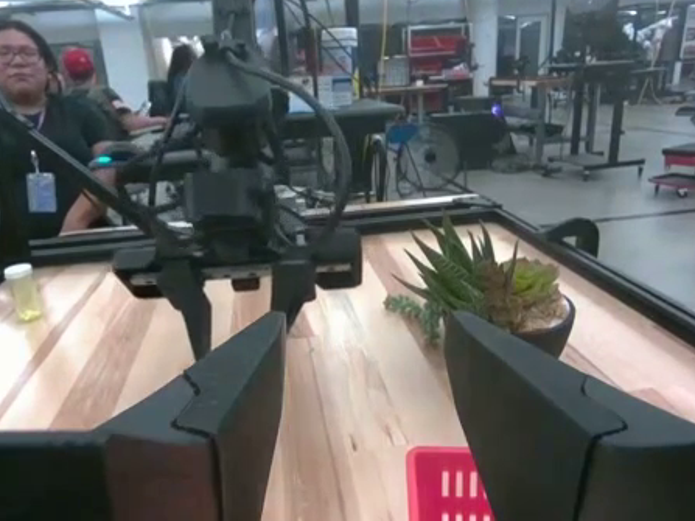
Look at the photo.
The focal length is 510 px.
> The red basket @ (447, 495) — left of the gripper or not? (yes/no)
no
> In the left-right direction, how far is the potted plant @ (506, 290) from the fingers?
12.9 cm right to line up with the potted plant @ (506, 290).
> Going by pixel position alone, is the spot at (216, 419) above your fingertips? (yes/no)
No.
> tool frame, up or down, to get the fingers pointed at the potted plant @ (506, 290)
To aim directly at the potted plant @ (506, 290), the end effector must shift, in its own frame, down.
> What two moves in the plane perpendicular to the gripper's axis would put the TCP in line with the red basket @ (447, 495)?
To center the red basket @ (447, 495) on the tool axis, the gripper moves 5.5 cm right and 15.6 cm down.
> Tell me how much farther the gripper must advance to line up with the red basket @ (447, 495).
Approx. 10.1 cm.
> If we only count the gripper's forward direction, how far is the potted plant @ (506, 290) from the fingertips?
24.7 cm forward.
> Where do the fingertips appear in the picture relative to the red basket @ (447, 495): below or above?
The fingertips appear above the red basket @ (447, 495) in the picture.
